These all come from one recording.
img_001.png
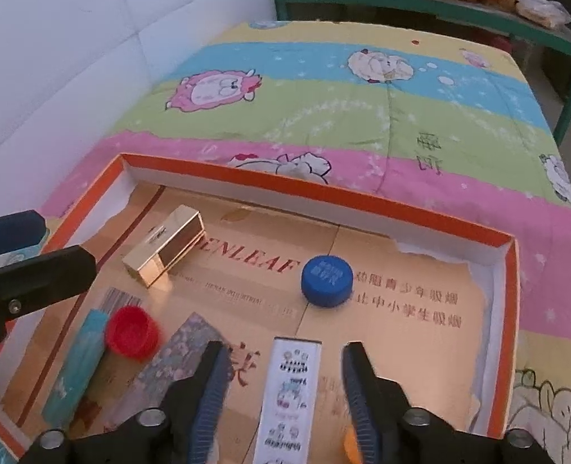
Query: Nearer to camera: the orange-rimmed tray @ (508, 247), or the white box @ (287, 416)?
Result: white box
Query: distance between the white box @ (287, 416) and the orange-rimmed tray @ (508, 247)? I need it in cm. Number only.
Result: 15.8
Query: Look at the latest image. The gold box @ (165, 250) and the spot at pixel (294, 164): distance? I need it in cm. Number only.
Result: 11.8
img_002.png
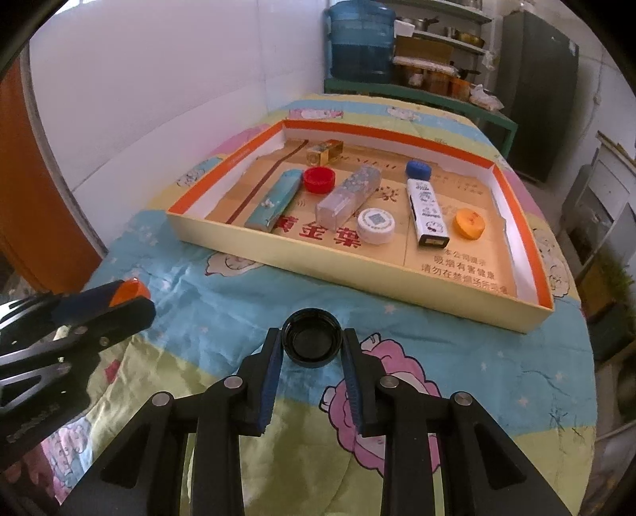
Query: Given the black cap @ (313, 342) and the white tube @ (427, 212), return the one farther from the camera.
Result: white tube
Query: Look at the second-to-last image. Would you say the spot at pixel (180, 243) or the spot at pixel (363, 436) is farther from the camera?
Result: spot at pixel (180, 243)
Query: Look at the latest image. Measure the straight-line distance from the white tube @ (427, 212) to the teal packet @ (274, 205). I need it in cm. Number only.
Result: 12.7
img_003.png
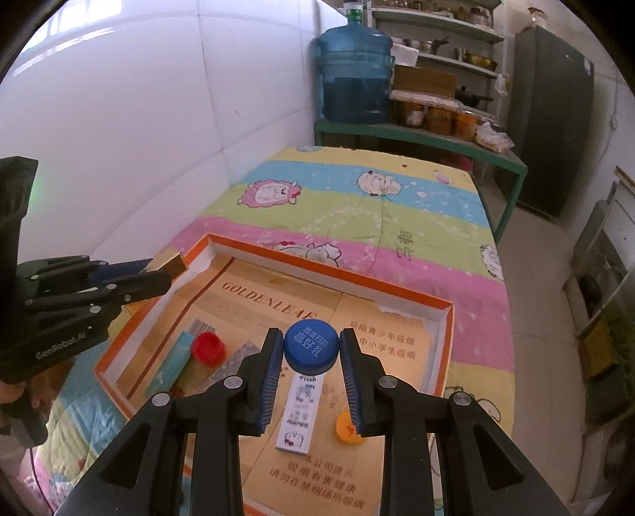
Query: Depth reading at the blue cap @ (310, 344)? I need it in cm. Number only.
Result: 12.0
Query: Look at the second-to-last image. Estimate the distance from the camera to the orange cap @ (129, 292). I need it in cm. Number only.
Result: 11.8
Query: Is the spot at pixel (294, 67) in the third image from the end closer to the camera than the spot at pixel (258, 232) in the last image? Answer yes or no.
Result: No
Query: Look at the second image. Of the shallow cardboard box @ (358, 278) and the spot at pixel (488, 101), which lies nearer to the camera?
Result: shallow cardboard box @ (358, 278)
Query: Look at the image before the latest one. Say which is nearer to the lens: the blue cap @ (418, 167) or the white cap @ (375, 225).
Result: white cap
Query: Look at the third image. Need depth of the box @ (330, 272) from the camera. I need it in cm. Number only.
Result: 24.9
